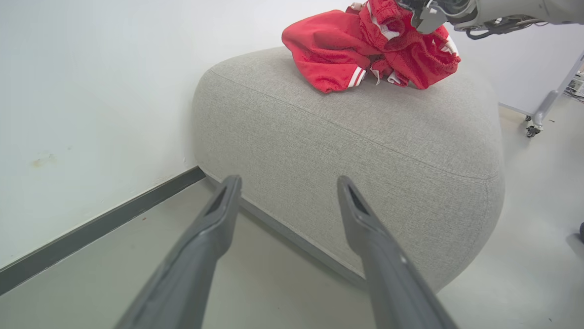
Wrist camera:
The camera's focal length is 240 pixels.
Measured in 3D, the distance from the spot at pixel x=211, y=89 to the seat at x=364, y=149 is 0.298 m.
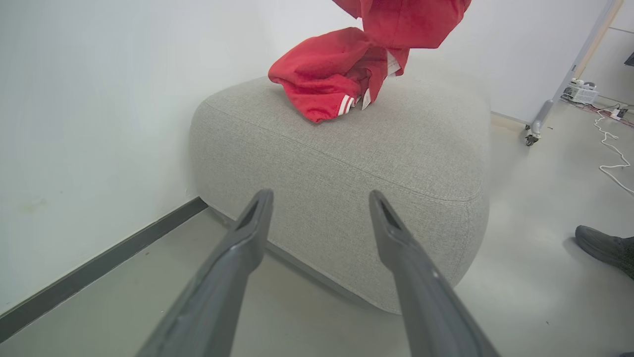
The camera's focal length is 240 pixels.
Measured in 3D, the distance from the spot at pixel x=132, y=28 to the grey seat at x=346, y=163 is 0.407 m.
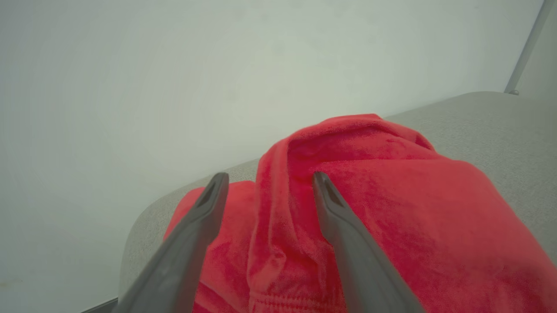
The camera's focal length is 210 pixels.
Measured in 3D, the distance from the spot at pixel x=254, y=52 to the spot at pixel x=92, y=108 is 0.246 m.
